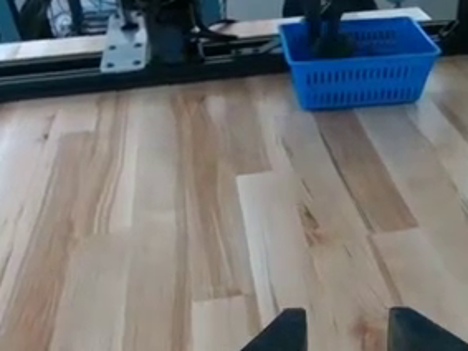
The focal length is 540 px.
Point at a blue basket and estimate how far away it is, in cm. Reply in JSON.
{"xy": [372, 78], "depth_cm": 53.4}
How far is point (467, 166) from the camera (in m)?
0.474
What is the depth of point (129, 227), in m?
0.420
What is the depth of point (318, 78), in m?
0.527
